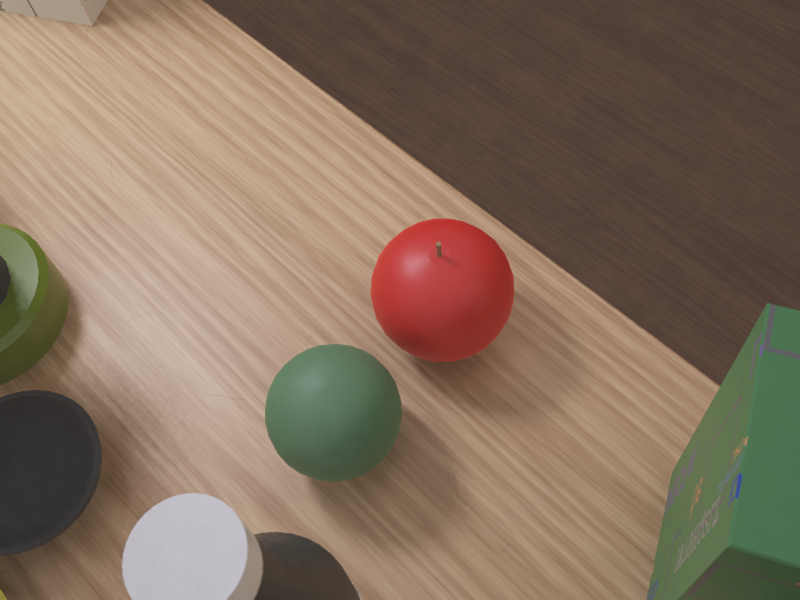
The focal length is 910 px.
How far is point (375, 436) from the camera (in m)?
0.418
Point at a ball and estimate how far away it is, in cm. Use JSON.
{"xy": [333, 412], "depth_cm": 40.9}
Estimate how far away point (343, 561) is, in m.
0.440
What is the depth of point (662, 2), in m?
1.447
